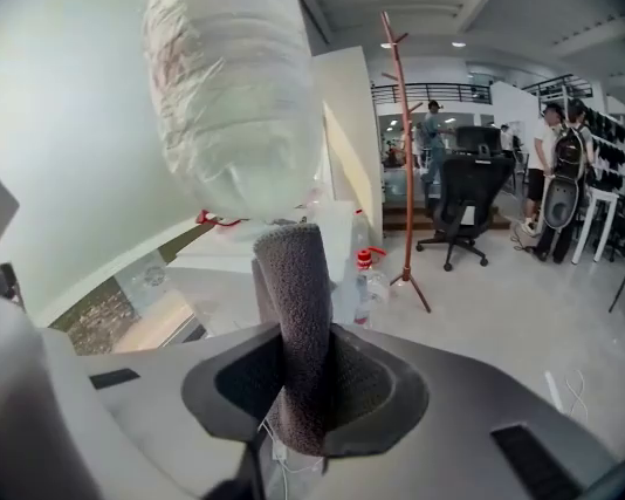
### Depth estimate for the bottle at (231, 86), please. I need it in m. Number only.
0.129

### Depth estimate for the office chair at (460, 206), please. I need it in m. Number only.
1.046

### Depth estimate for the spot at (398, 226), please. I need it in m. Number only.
2.128

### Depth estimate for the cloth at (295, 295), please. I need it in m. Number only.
0.089

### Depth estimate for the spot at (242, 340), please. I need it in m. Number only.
0.074

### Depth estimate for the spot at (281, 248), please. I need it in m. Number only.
0.091

